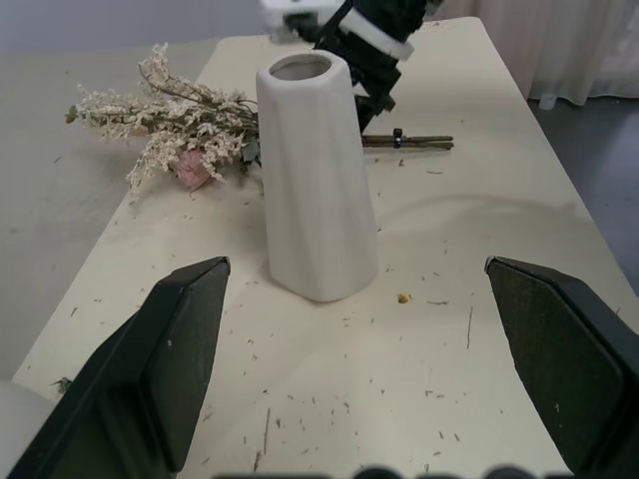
Depth of the spot at (184, 249) from the viewer?
1: 218 millimeters 2: 309 millimeters
2
Work out how far the spot at (562, 327) is from the camera's viewpoint.
1: 45 millimeters 2: 72 millimeters 3: 17 millimeters 4: 28 millimeters
2
Going by depth from the camera, is the spot at (450, 238) the nearer one relative to the spot at (164, 66)?
1: No 2: Yes
2
How far into the scene is the spot at (177, 285), counting from the camera?
1: 36 millimeters 2: 17 millimeters 3: 77 millimeters 4: 8 millimeters
3
I'd like the distance from the camera to the spot at (533, 222).
1: 502 millimeters 2: 163 millimeters 3: 93 millimeters 4: 286 millimeters
4
